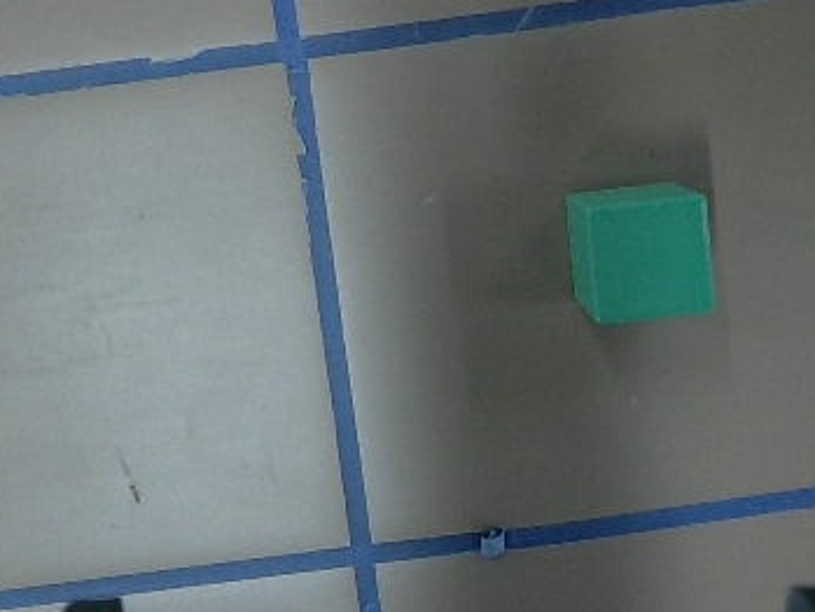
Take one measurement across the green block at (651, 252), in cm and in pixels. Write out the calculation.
Real span ≈ 5.8 cm
Opposite edges: (571, 261), (710, 247)
Span in pixels = sqrt((710 - 571)^2 + (261 - 247)^2) = 140 px
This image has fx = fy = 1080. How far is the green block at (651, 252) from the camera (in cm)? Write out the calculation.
Distance = focal length * real span / span in pixels = 1080 * 5.8 / 140 = 44.7 cm
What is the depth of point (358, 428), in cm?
50.4
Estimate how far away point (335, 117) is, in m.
0.482
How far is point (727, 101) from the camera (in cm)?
48.0
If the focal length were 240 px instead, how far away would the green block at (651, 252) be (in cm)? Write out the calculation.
Distance = focal length * real span / span in pixels = 240 * 5.8 / 140 = 9.9 cm
